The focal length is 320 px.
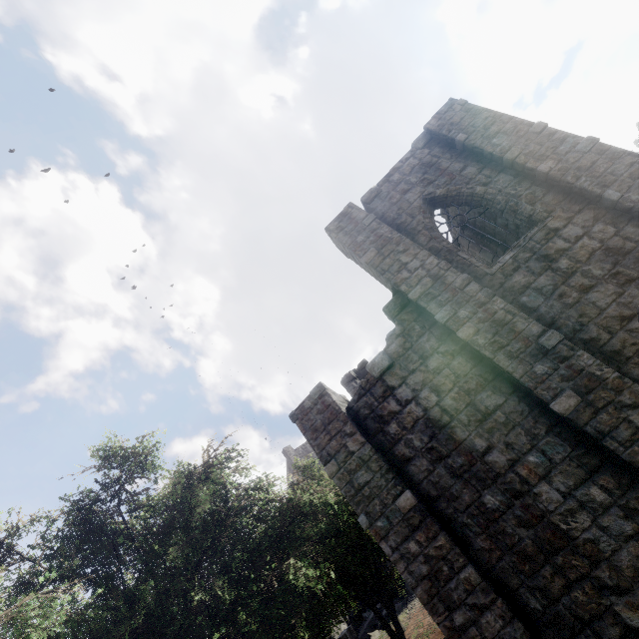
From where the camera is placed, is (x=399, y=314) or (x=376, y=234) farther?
(x=376, y=234)

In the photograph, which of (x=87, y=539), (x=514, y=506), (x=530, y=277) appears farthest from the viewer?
(x=87, y=539)

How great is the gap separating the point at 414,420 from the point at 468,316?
9.49ft

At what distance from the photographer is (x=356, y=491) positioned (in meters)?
7.63

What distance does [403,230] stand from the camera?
991 cm

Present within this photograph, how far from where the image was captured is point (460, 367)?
7.81 m

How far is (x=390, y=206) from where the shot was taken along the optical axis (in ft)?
34.3

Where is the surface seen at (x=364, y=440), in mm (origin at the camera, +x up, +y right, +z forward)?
(-3014, 1129, 7938)

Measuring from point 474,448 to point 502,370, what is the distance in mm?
1872

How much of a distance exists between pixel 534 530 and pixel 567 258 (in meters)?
6.04

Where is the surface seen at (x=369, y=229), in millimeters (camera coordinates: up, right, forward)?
(2857, 1594, 10102)

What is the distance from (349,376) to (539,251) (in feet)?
37.1

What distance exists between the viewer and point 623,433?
234 inches

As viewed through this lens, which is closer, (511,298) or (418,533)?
(418,533)

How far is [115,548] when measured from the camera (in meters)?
9.50

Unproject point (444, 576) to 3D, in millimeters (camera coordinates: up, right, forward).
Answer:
(-5174, 2522, 6430)

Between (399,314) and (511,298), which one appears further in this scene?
(399,314)

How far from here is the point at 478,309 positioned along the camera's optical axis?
7.78m

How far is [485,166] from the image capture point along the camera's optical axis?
9484mm

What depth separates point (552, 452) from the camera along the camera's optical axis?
6.56m

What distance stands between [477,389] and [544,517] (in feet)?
8.71

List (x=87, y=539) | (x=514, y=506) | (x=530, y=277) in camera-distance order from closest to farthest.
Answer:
(x=514, y=506) < (x=530, y=277) < (x=87, y=539)

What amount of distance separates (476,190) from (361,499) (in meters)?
9.00
